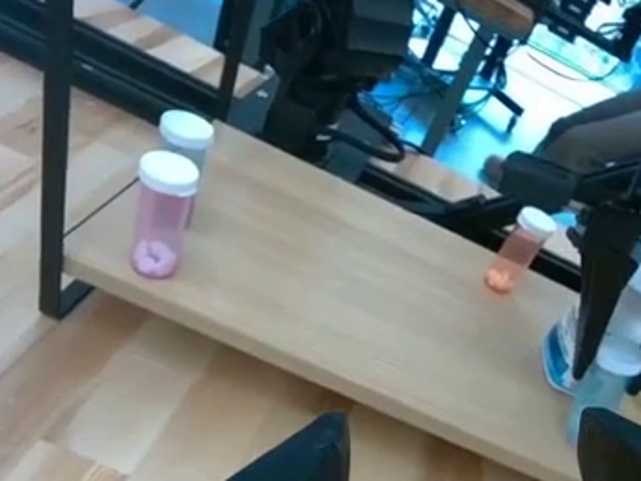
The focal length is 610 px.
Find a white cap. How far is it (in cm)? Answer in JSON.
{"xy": [168, 174], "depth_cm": 27.6}
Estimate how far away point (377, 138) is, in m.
0.541
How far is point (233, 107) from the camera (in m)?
0.509
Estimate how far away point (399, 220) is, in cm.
44.9
